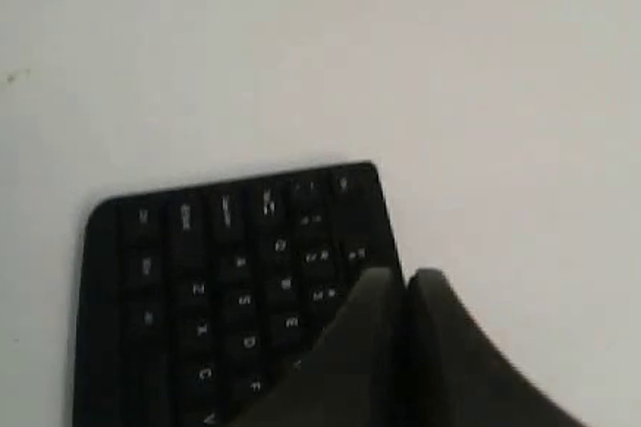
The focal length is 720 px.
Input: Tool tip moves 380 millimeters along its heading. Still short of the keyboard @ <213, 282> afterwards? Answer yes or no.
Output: no
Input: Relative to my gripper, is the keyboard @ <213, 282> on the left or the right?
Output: left
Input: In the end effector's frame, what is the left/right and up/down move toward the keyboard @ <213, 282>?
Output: 80 millimeters left and 91 millimeters down
